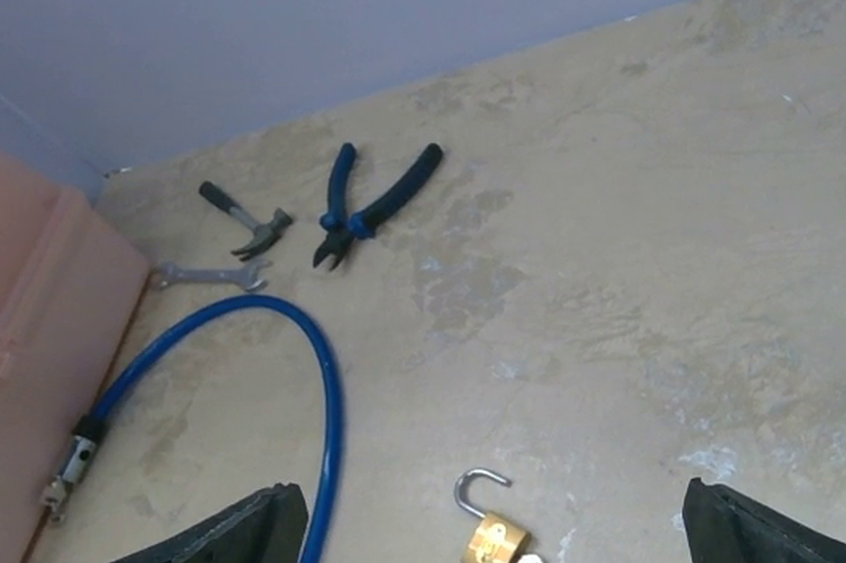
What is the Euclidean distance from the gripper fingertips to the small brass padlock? That's about 28.4 cm.
